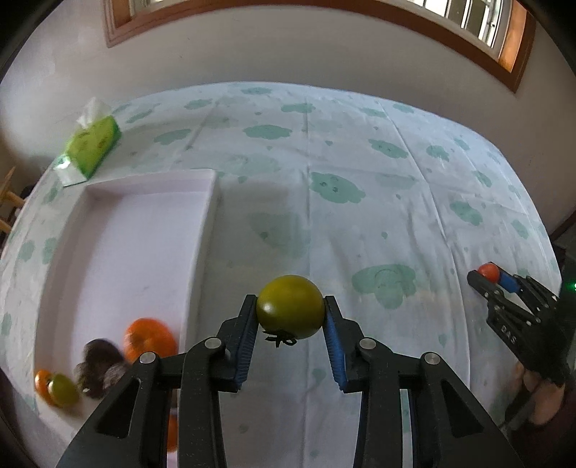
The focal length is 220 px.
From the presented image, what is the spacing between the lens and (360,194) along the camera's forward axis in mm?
240

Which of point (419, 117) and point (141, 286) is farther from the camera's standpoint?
point (419, 117)

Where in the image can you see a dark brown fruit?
[102,360]

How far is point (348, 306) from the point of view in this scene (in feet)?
0.578

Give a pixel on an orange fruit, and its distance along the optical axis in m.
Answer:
(149, 338), 0.121 m

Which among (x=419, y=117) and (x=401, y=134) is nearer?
(x=401, y=134)

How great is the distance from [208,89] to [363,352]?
553 mm

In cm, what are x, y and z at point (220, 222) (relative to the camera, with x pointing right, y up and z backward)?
(-6.9, 2.1, -21.3)

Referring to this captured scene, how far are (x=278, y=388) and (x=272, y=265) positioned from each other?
104 mm

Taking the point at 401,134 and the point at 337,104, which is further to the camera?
the point at 337,104

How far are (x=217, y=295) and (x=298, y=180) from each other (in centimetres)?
15.1

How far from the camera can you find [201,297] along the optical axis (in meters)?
0.174

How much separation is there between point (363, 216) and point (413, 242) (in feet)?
0.205

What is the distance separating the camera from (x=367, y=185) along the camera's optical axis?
249 mm

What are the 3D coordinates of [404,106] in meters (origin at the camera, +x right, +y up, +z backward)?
(0.282, 0.337, -0.412)

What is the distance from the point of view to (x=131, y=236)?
0.641ft

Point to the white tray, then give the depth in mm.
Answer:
[205, 223], 180 mm

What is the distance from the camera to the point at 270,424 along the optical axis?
4.92 inches

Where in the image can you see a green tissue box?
(90, 147)

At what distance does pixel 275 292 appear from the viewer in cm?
10.4

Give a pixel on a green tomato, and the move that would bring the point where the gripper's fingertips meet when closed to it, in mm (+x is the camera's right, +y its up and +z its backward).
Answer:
(290, 306), offset (1, 5, 29)

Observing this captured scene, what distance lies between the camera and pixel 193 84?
0.564 meters
